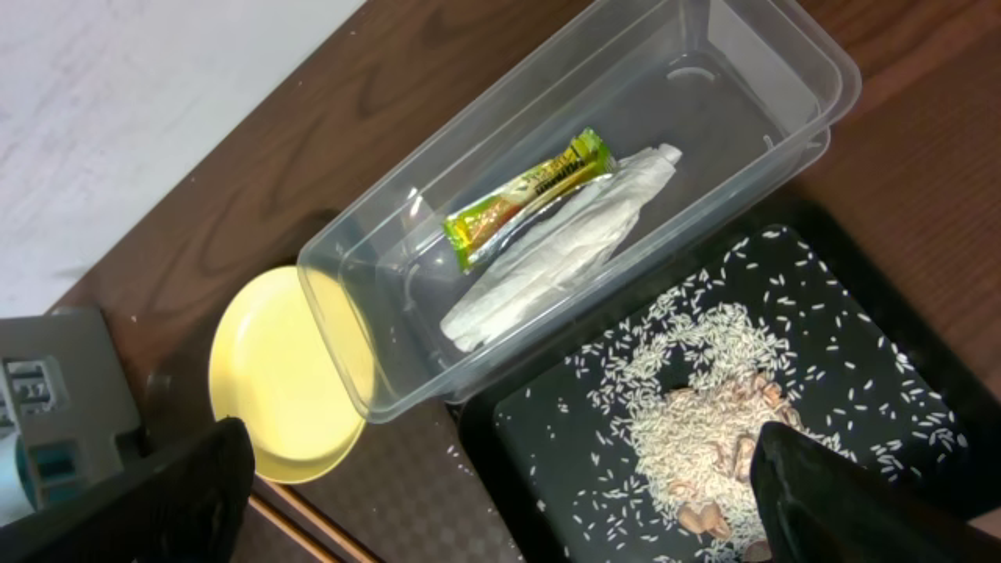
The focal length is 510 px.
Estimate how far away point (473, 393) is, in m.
0.385
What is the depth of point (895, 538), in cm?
6.3
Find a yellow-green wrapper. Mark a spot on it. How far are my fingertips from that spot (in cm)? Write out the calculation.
Where the fingertips would meet: pixel (495, 465), depth ≈ 9.5 cm
Yellow-green wrapper: pixel (585, 161), depth ≈ 35.3 cm
Forward = object depth − fingertip depth = 35.3 − 9.5 = 25.8 cm
Right of the fingertips ≈ 6.3 cm
Down from the fingertips ≈ -11.6 cm
Distance = √(forward² + right² + down²) = √(25.8² + 6.3² + (-11.6)²) = 29.0 cm
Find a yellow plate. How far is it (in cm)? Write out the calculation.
Position in the image: (276, 385)
Opposite edges: (235, 297), (315, 477)
Span in the image = √((315 − 235)² + (477 − 297)²) = 197 px
Physical span ≈ 18.1 cm
Depth = focal length × physical span ÷ span in the image = 510 × 18.1 ÷ 197 = 46.9 cm
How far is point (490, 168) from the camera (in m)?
0.390
